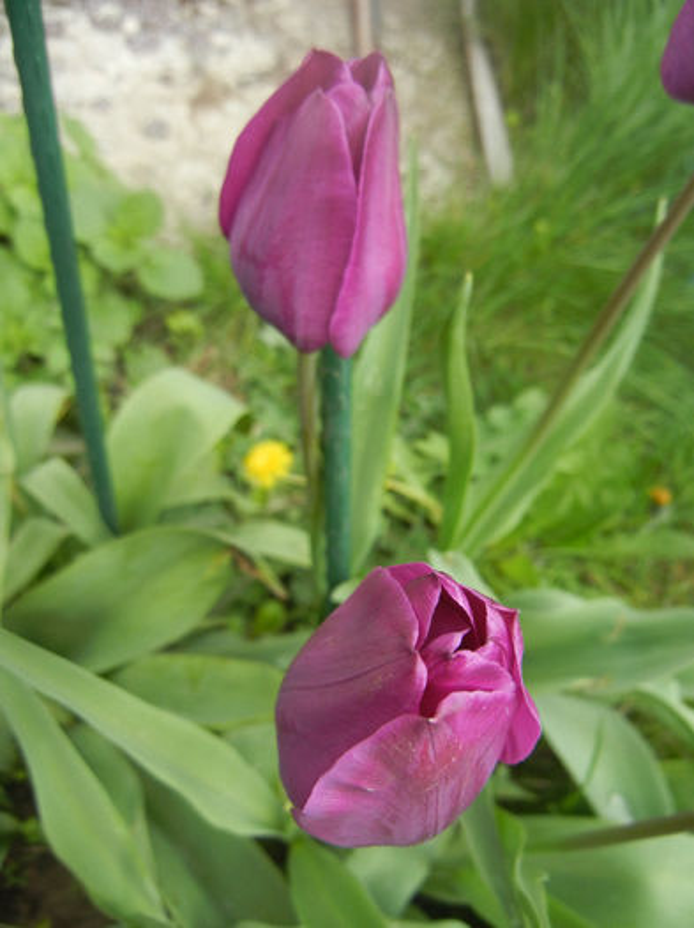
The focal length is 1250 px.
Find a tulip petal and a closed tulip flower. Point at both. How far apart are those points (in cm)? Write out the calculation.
Tulip petal: at (373, 237), depth ~ 25.9 cm
Closed tulip flower: at (318, 204), depth ~ 25.4 cm
Gap in the image plane ~ 1.3 cm
Depth gap = 25.9 - 25.4 = 0.5 cm
Total distance = sqrt(gap in the image plane**2 + depth gap**2) = sqrt(1.3**2 + 0.5**2) = 1.4 cm
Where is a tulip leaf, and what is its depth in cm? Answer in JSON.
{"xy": [380, 395], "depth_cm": 36.7}
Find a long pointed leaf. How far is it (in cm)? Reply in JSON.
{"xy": [562, 428], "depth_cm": 39.0}
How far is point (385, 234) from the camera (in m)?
0.261
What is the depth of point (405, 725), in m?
0.223
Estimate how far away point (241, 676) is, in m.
0.360
